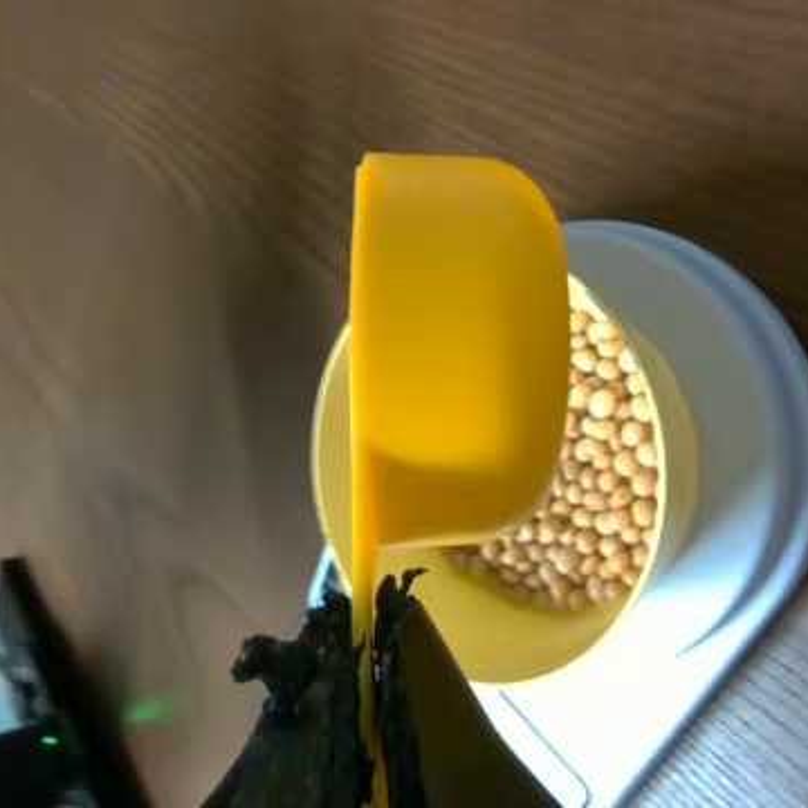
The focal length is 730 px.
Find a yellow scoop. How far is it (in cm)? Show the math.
Position in the image: (458, 259)
Endpoints: (460, 158), (460, 542)
Apparent span = 542 - 158 = 384 px
Actual span ≈ 5.6 cm
Distance = focal length × actual span / apparent span = 730 × 5.6 / 384 = 10.6 cm
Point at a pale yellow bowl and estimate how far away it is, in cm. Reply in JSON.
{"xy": [515, 643], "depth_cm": 20.4}
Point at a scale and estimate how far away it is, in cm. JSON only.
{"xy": [589, 739], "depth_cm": 23.3}
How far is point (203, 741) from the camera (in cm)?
44.3
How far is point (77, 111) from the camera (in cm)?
59.2
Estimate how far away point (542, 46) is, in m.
0.28
